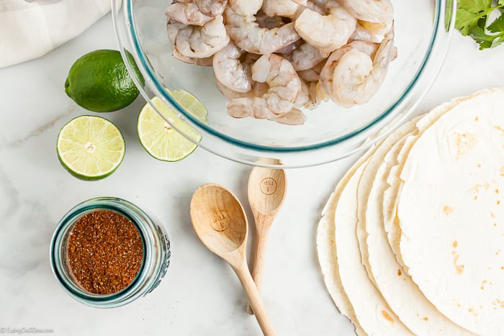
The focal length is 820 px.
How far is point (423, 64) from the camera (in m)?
0.550
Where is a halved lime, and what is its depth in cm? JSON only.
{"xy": [90, 147], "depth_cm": 62.3}
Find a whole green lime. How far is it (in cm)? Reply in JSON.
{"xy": [101, 81], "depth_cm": 60.0}
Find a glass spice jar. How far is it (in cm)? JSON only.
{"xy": [150, 253], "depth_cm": 61.2}
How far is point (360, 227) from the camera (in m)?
0.659
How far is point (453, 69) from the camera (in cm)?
67.4
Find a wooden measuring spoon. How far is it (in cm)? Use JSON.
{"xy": [264, 209], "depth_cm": 65.6}
